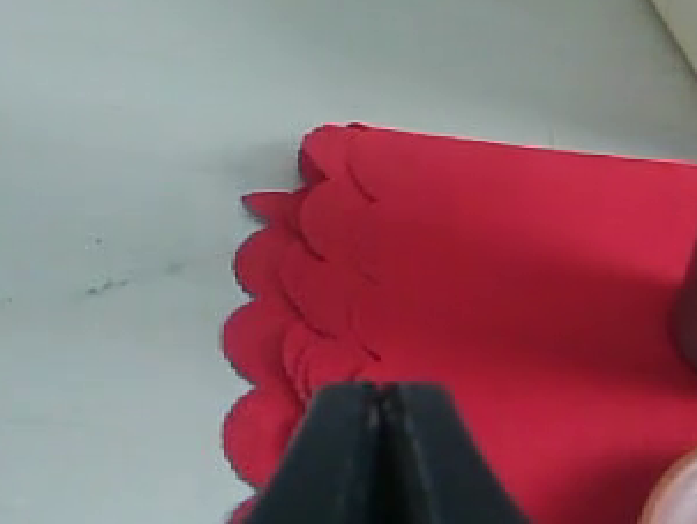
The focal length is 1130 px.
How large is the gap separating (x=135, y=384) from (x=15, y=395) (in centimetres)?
3.3

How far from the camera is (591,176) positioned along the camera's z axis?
1.485 feet

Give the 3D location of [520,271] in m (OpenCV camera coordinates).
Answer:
(0.061, 0.003, 0.400)

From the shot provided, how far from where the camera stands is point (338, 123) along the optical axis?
456 millimetres

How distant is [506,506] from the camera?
0.092 meters

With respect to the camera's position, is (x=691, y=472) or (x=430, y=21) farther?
(x=430, y=21)

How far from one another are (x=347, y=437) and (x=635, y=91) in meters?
0.452

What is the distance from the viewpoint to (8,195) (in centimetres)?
38.4

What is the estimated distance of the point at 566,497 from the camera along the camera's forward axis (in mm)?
328

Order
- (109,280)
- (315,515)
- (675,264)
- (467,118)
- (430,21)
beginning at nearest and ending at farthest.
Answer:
(315,515) → (109,280) → (675,264) → (467,118) → (430,21)

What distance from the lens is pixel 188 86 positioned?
455 millimetres

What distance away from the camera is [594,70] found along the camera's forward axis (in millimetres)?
531

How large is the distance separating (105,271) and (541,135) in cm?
20.3

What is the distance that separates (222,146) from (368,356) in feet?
0.386

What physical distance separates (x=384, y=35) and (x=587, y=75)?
98 mm

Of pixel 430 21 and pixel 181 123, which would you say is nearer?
pixel 181 123

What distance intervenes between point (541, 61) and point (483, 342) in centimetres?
20.6

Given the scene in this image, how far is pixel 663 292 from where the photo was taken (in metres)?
0.408

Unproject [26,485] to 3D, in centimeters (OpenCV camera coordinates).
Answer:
(-8.3, 5.7, 30.2)

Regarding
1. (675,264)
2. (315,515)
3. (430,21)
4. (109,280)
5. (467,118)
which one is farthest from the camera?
(430,21)

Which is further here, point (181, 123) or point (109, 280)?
point (181, 123)

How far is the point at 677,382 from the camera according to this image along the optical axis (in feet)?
1.228

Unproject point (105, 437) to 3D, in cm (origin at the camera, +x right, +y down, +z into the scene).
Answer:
(-6.6, 4.7, 31.7)
